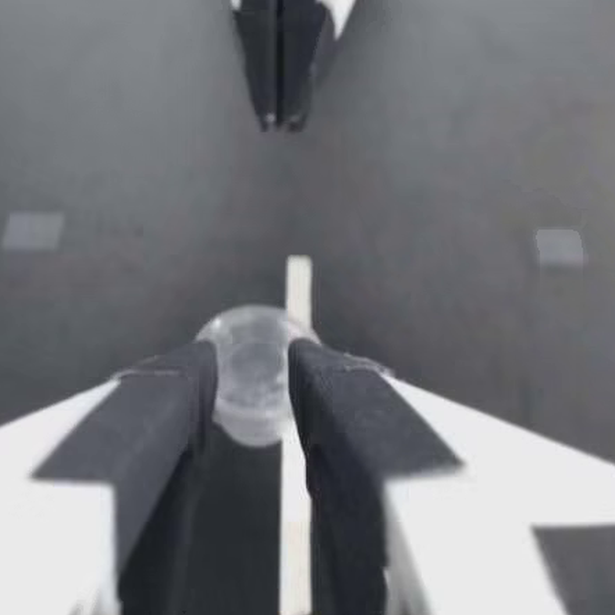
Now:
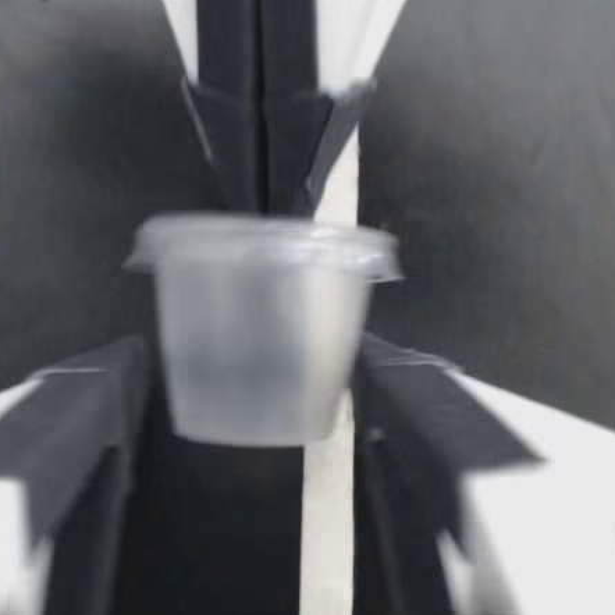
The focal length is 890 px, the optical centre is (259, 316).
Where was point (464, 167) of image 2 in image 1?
[366, 309]
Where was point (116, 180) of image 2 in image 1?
[181, 318]
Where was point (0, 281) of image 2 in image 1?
[120, 368]
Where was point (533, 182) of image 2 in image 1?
[404, 316]
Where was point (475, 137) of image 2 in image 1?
[372, 294]
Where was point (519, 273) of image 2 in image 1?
[396, 360]
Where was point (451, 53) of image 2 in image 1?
[359, 254]
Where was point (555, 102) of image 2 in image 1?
[415, 277]
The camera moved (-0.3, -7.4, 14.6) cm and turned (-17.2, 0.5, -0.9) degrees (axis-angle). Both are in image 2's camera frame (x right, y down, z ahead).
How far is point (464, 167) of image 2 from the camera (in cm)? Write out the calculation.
In image 1: (366, 309)
Lens distortion: small
Without the rotation = (366, 309) rotated by (17.2, -0.5, 0.9) degrees = (365, 35)
Parallax in y = 35 - 167 = -132 px
Pixels from centre = 35 - 316 = -281 px
Depth = (focal length · move down - pixels from centre · move ahead) / parallax = (890 · (-7.4) - (-281) · 14.6) / (-132) = (-6586 - (-4102.6)) / (-132) = -2483.4 / (-132) = 18.8 cm
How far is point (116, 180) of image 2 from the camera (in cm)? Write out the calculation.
In image 1: (181, 318)
Lens distortion: small
Without the rotation = (181, 318) rotated by (17.2, -0.5, 0.9) degrees = (171, 41)
Parallax in y = 41 - 180 = -139 px
Pixels from centre = 41 - 316 = -275 px
Depth = (focal length · move down - pixels from centre · move ahead) / parallax = (890 · (-7.4) - (-275) · 14.6) / (-139) = (-6586 - (-4015)) / (-139) = -2571 / (-139) = 18.5 cm
